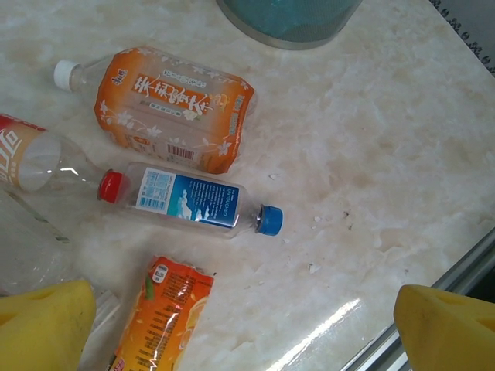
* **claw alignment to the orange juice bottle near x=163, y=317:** left: 66 mm; down: 131 mm
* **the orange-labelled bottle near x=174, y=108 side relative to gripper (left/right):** left
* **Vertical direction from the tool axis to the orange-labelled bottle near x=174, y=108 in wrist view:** up
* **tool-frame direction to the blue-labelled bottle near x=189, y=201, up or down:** down
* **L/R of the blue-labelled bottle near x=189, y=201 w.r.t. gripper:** left
